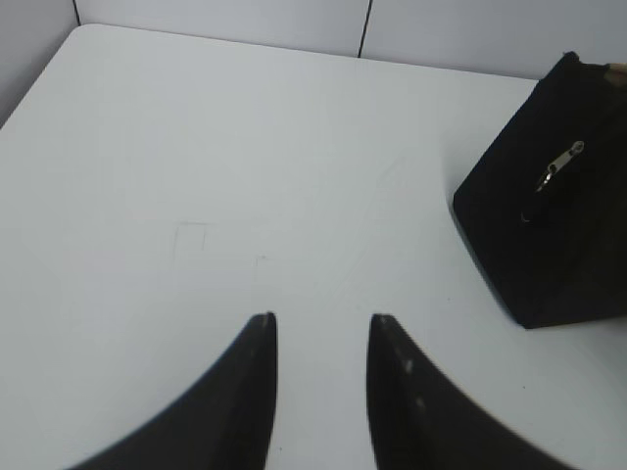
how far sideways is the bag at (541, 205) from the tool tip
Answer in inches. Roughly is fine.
7 inches to the right.
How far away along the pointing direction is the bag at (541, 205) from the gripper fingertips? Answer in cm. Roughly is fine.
26 centimetres.
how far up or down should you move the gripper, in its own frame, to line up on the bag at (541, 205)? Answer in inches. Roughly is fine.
2 inches down.
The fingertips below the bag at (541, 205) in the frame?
Yes.
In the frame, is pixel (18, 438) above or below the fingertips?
Below.
